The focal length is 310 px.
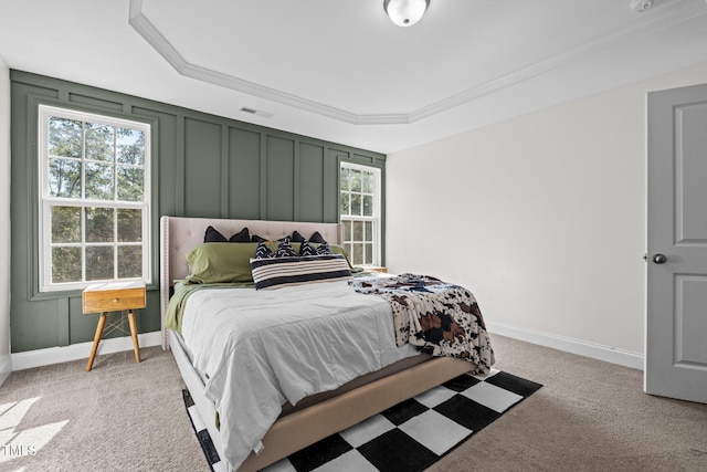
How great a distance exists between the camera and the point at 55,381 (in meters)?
2.35

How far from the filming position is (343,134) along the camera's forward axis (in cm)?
414

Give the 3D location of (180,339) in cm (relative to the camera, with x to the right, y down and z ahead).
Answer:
(-133, 80, 239)

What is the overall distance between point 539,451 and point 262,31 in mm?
3102

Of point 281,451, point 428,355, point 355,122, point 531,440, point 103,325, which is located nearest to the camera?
point 281,451

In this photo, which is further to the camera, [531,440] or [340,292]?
[340,292]

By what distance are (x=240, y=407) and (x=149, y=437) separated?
2.79ft

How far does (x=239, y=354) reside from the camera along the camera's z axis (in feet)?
4.50

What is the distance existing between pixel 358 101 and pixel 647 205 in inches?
105

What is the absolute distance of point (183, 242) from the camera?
125 inches

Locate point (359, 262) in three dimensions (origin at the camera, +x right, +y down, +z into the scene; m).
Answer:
(0.10, 0.43, 4.99)

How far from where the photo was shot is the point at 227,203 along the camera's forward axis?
3555 mm

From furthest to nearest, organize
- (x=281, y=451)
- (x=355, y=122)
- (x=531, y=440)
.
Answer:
(x=355, y=122)
(x=531, y=440)
(x=281, y=451)

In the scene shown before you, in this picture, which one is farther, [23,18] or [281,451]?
[23,18]

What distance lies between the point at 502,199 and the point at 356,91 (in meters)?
2.07

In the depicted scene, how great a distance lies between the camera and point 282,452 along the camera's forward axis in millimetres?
1451

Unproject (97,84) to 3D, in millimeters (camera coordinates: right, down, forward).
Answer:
(-2320, -1373, 2820)

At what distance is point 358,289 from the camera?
94.0 inches

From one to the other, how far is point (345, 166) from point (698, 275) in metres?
3.87

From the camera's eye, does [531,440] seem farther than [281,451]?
Yes

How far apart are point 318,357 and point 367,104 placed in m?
2.80

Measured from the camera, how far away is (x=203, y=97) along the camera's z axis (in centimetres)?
305

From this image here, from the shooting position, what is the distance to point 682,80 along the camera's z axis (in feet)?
8.28
